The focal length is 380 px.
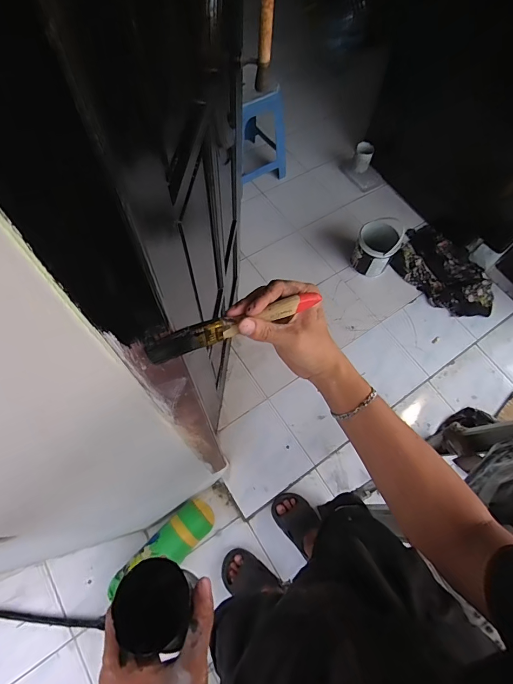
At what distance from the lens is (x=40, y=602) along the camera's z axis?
1.237 meters

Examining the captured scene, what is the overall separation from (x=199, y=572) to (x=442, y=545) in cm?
109.2

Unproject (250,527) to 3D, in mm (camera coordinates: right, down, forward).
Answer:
(-19, 626, 1311)

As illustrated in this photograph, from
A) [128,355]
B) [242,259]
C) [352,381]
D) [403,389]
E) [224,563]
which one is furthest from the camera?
[242,259]

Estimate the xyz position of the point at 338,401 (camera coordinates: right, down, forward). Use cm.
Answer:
(8.6, 6.2, 39.9)

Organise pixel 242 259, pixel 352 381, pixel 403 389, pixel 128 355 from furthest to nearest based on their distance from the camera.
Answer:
pixel 242 259, pixel 403 389, pixel 352 381, pixel 128 355

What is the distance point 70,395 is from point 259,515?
73.8cm

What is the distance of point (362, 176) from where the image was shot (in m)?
1.952

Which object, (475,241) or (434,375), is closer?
(434,375)

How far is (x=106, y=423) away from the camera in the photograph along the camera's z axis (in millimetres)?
1266

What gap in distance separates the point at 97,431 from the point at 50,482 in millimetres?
213

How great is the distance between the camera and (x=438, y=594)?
0.450 meters

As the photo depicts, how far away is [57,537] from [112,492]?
215 millimetres

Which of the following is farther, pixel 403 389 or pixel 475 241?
pixel 475 241

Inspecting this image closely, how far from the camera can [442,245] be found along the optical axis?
177.6 cm

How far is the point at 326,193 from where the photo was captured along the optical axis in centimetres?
202.9

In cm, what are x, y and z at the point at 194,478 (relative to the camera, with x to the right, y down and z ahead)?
(-21.1, 46.6, 132.8)

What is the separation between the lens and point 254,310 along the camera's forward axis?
1.154 ft

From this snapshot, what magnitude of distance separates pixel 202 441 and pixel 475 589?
0.487 m

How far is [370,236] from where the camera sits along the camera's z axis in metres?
1.615

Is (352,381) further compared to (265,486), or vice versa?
(265,486)

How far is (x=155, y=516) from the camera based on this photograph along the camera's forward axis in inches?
52.05

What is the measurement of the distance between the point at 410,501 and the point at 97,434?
113.0cm
